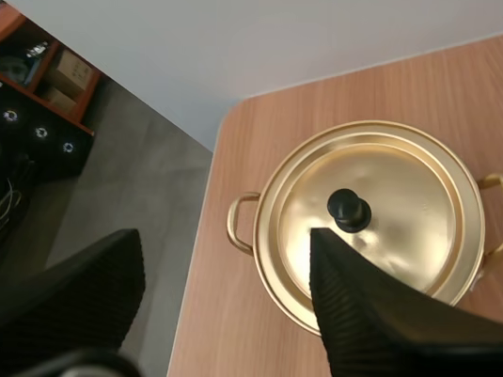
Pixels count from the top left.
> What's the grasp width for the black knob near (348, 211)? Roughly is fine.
About 34 millimetres
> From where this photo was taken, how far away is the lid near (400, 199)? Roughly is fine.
About 258 millimetres
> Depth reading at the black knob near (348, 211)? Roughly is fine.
About 247 millimetres
